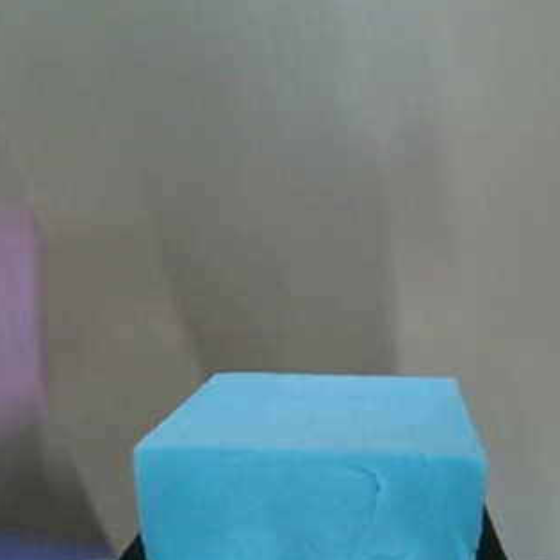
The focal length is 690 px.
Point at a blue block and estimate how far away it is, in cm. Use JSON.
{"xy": [312, 503], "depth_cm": 12.1}
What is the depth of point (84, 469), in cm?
23.9
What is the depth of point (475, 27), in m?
0.23
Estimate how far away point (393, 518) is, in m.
0.12
